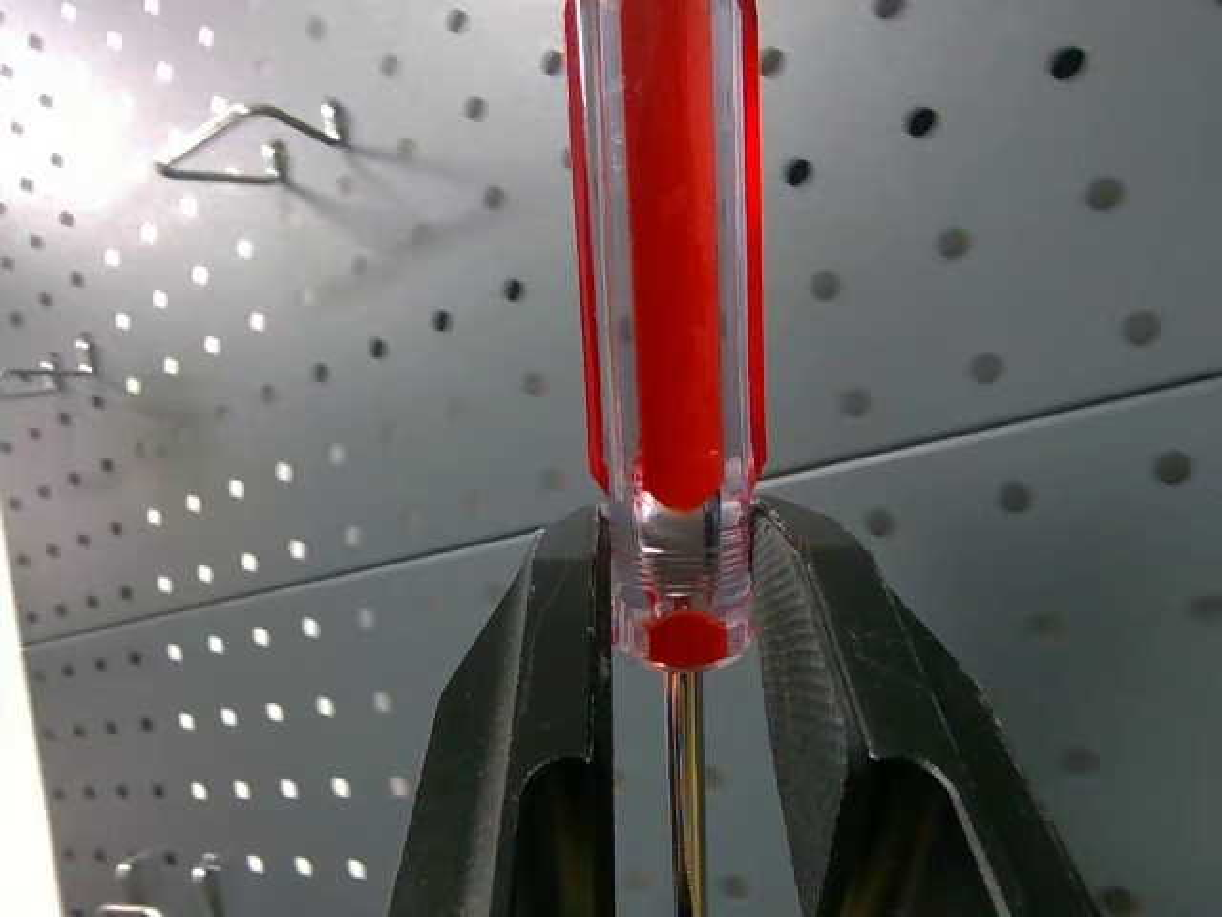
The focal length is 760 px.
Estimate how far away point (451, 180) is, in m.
0.205
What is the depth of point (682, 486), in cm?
9.4
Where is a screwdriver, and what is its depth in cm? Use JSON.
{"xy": [663, 77], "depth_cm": 8.1}
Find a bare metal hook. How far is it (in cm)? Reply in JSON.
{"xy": [333, 132], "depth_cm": 21.7}
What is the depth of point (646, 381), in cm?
9.0
